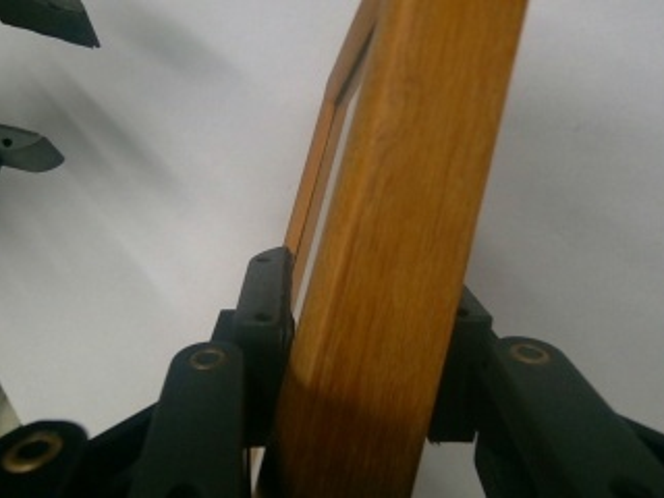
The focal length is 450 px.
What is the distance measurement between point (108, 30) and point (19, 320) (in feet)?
0.56

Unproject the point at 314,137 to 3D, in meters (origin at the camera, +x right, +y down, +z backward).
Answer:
(-0.008, -0.048, -0.196)

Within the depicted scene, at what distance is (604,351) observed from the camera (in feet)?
0.52

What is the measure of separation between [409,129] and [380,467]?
0.154 feet

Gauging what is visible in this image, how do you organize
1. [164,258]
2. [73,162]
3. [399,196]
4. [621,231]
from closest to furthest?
1. [399,196]
2. [621,231]
3. [164,258]
4. [73,162]

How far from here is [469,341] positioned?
0.08 metres

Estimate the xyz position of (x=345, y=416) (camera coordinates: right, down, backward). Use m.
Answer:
(0.002, 0.023, -0.063)

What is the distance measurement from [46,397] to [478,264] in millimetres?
212

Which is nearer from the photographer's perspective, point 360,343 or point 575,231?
point 360,343

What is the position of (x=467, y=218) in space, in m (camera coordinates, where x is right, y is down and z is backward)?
(0.019, -0.004, -0.064)

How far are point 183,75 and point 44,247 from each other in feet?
0.39

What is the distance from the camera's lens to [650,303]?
0.514 feet

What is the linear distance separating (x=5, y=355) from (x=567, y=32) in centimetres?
30.4

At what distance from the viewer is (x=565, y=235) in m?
0.17

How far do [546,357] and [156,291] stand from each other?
18.0 centimetres

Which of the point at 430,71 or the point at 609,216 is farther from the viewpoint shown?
the point at 609,216

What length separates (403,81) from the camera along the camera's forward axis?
2.43 inches

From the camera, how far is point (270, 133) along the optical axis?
210mm

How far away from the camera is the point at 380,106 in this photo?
0.203ft

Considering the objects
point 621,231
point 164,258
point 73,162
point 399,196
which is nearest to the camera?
point 399,196

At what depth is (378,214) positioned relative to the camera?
0.203 ft

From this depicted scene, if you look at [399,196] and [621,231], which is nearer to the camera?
[399,196]

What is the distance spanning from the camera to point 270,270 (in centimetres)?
10.0
